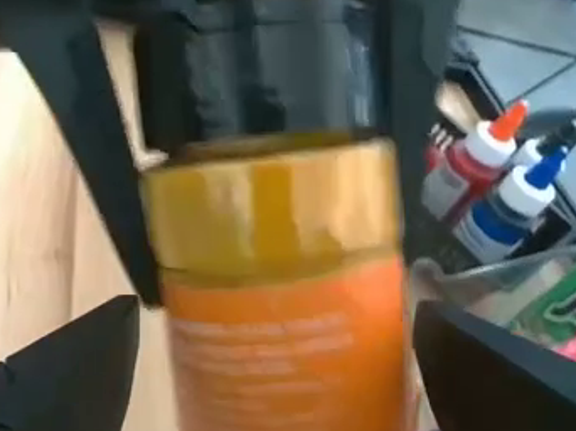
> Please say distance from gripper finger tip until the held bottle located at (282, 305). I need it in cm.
roughly 2.3 centimeters
